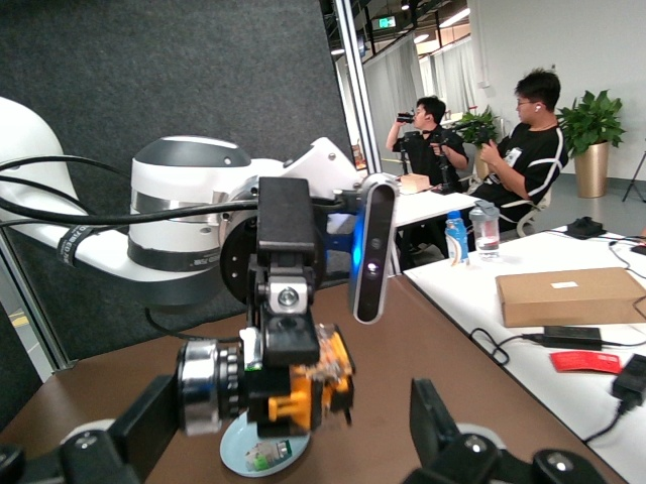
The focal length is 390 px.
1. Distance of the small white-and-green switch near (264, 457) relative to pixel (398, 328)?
about 19.5 inches
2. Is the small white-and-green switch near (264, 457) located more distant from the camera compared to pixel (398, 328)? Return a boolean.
false
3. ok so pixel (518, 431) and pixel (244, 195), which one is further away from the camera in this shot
pixel (518, 431)
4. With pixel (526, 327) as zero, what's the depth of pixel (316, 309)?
about 13.4 inches
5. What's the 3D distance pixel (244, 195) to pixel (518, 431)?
about 25.3 inches
